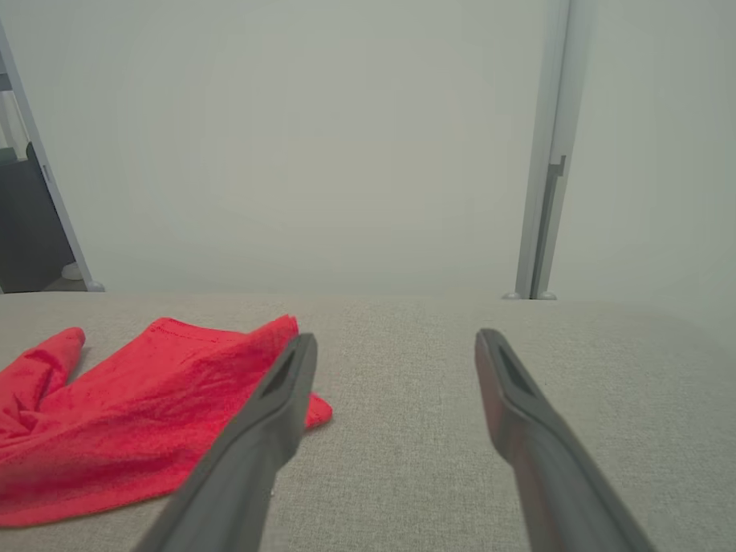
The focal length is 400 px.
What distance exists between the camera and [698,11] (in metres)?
0.57

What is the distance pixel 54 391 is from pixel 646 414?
476 millimetres

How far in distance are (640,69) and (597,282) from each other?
0.37 m

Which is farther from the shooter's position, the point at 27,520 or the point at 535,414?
the point at 27,520

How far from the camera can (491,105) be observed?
2.224ft

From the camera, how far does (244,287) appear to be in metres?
0.90

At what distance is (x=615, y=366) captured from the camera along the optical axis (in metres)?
0.35

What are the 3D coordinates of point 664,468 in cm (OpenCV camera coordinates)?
(19.9, 12.9, 24.1)

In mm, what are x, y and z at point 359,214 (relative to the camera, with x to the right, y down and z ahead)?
(-17, -118, 788)

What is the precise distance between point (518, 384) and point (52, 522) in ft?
0.96

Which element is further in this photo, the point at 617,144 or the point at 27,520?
the point at 617,144

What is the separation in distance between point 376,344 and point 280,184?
1.649 ft

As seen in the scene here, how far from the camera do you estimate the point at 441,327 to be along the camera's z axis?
421 millimetres

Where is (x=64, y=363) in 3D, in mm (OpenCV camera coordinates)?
(-262, 76, 346)

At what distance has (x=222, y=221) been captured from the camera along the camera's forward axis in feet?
2.77

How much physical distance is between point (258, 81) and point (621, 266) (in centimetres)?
75.1

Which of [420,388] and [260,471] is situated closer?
[260,471]

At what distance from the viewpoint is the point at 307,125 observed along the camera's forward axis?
742 mm

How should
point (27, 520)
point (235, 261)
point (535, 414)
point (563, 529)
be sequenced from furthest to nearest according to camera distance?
point (235, 261) → point (27, 520) → point (535, 414) → point (563, 529)

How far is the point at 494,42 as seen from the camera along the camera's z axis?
25.35 inches

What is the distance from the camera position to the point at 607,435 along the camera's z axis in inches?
10.59

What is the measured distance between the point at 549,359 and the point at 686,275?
576 mm

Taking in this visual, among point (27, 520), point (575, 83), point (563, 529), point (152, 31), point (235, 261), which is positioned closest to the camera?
point (563, 529)
